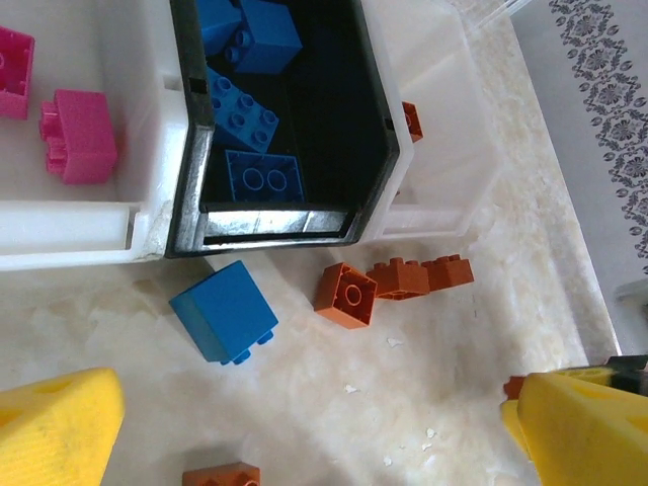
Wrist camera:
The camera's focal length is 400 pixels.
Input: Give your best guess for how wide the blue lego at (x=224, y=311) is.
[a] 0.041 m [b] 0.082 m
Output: a
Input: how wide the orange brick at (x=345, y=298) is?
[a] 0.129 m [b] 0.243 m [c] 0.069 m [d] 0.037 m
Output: d
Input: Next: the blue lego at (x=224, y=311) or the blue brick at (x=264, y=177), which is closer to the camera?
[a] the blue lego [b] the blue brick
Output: a
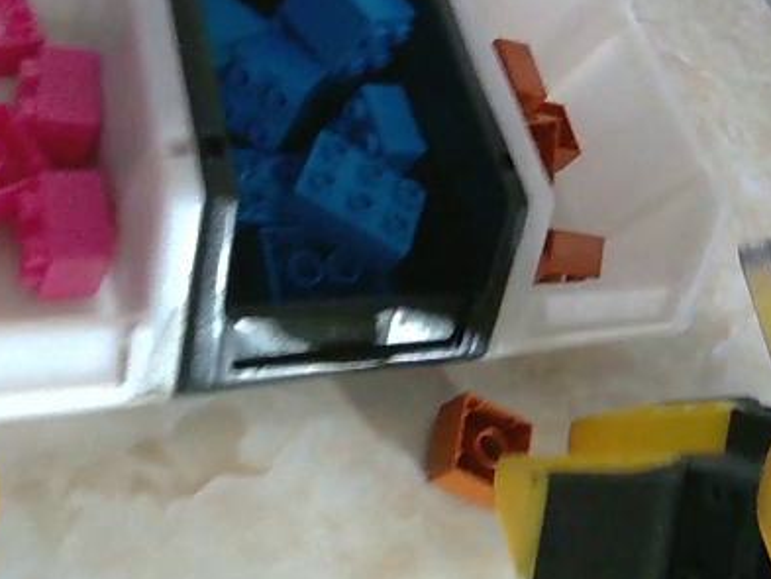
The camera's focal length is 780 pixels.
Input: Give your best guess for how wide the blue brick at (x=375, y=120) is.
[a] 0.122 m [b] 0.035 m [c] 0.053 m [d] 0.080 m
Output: b
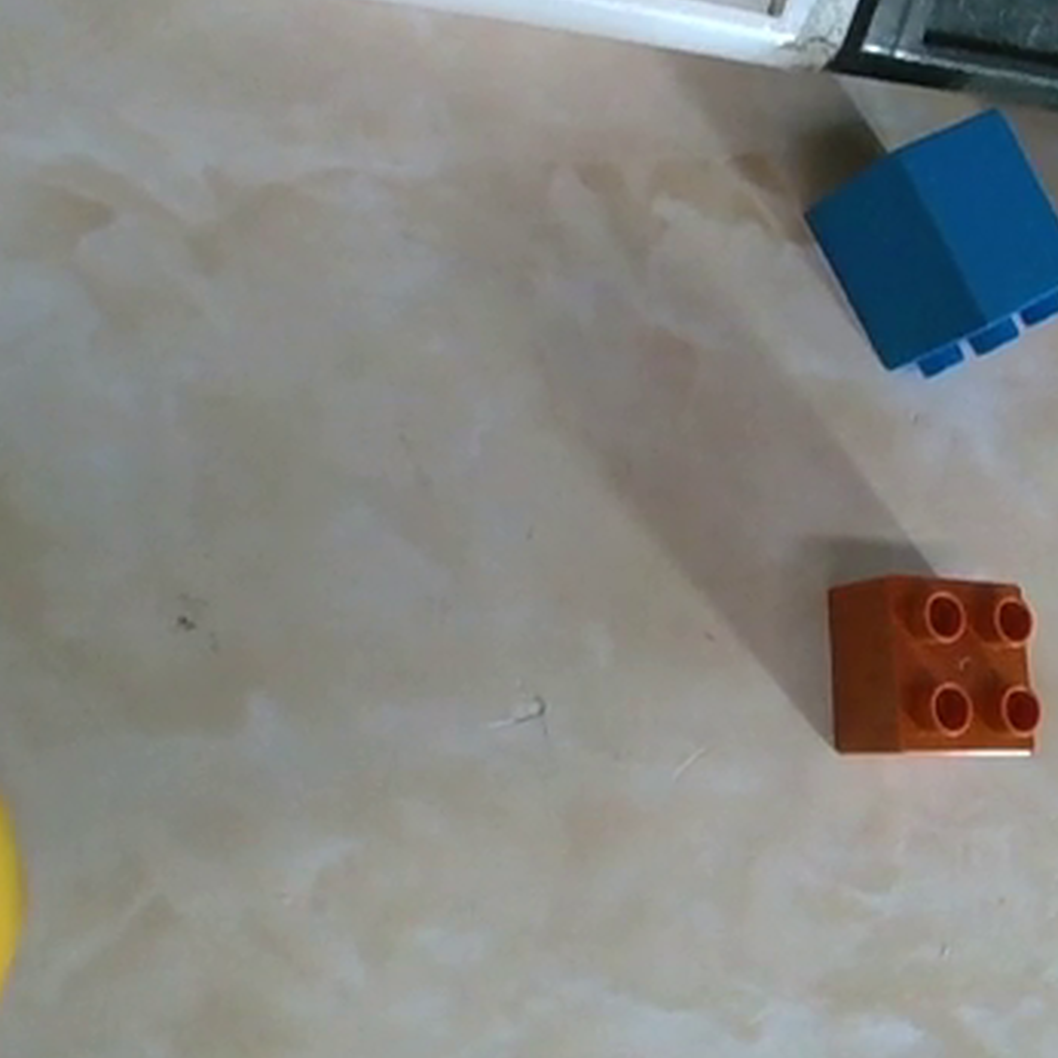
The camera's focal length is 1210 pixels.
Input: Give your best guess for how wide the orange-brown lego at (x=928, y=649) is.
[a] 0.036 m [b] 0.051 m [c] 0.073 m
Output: a
